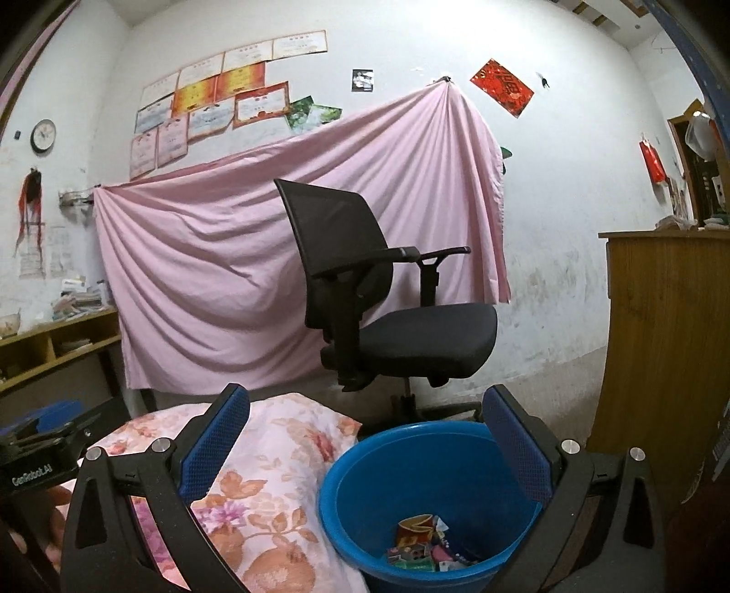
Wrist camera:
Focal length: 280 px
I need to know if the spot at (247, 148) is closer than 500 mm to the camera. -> No.
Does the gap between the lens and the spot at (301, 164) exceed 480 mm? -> Yes.
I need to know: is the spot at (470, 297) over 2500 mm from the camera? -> No.
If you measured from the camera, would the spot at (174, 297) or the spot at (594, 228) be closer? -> The spot at (174, 297).
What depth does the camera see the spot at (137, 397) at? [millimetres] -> Around 1100 mm.
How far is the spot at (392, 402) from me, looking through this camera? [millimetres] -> Around 1199 mm.
